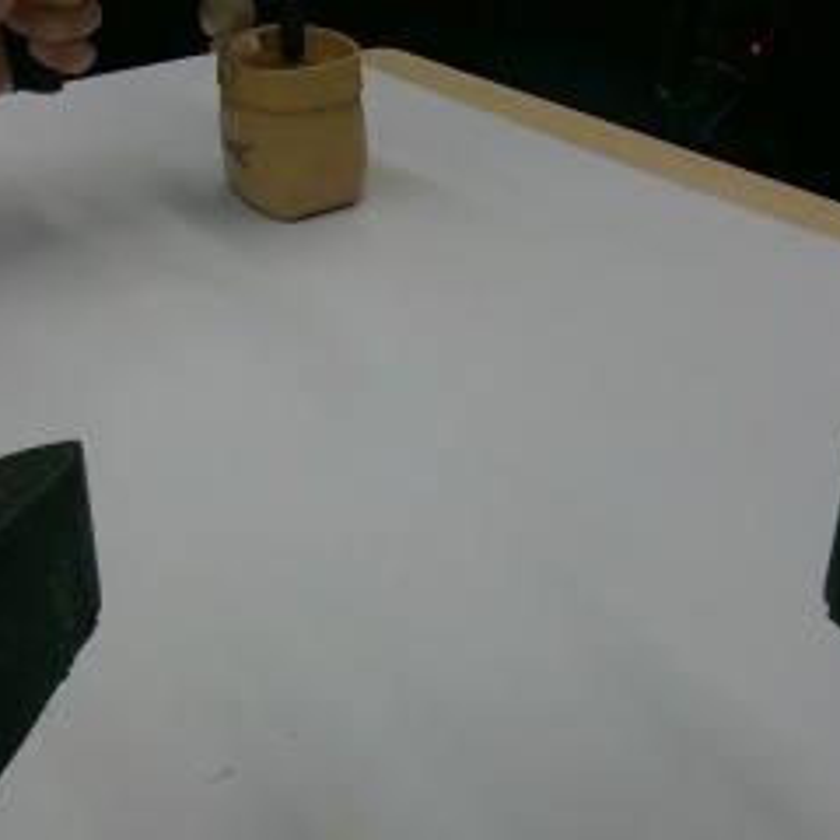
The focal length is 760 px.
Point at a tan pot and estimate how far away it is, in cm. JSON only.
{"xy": [295, 152], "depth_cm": 37.5}
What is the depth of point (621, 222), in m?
0.40
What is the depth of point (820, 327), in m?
0.33
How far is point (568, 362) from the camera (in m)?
0.31
